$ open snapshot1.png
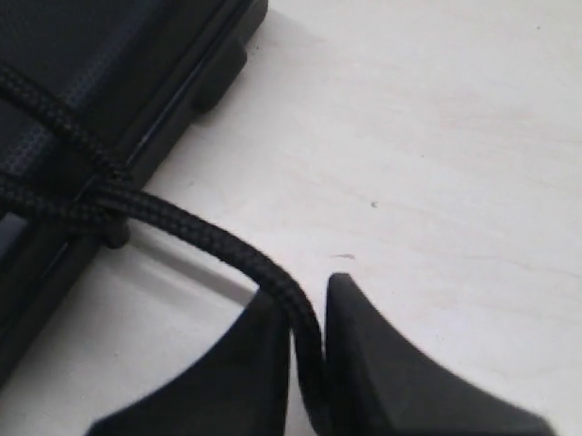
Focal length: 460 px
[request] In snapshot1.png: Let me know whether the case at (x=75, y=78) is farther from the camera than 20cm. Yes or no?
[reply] No.
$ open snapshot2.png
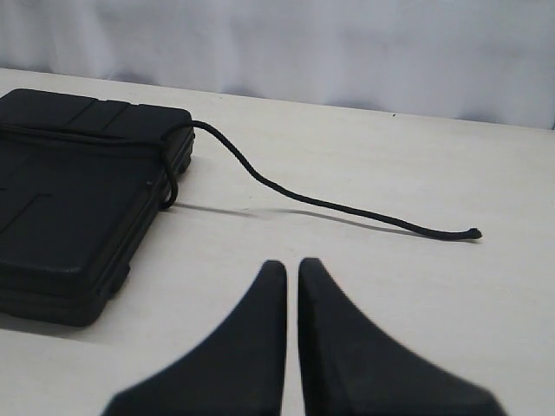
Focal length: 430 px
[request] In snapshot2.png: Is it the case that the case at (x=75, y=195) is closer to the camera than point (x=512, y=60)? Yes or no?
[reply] Yes.
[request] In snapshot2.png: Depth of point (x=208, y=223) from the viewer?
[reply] Approx. 42.5cm.
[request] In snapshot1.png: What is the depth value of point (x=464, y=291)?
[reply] Approx. 16.1cm.
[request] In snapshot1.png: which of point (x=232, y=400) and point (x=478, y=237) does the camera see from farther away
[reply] Point (x=478, y=237).
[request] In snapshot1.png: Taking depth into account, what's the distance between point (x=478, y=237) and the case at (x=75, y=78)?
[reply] Approx. 13.8cm.
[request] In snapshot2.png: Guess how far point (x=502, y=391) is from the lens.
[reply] Approx. 30.3cm.
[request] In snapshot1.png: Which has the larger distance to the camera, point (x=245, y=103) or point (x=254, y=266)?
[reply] Point (x=245, y=103).
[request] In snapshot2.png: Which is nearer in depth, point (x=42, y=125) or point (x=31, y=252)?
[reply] Point (x=31, y=252).
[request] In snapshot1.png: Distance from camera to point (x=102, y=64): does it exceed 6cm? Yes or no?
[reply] Yes.
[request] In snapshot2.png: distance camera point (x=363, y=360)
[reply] Approx. 6.7cm.
